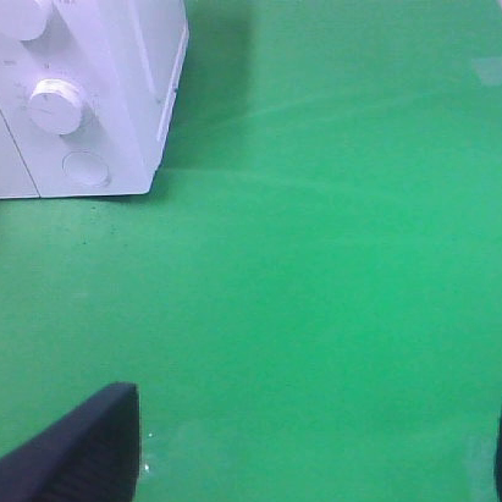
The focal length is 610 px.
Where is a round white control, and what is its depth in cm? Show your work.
Location: (58, 104)
Edges: (46, 130), (70, 83)
Size in pixels = √((70 - 46)² + (130 - 83)²) = 53 px
True size ≈ 3.8 cm
Distance = focal length · true size / size in pixels = 610 · 3.8 / 53 = 43.7 cm
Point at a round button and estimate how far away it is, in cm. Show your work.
Location: (84, 167)
Edges: (64, 169), (108, 169)
Size in pixels = 108 - 64 = 44 px
True size ≈ 3.4 cm
Distance = focal length · true size / size in pixels = 610 · 3.4 / 44 = 47.1 cm
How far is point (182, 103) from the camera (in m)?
0.633
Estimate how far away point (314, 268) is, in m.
0.481
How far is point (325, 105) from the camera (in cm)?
62.8
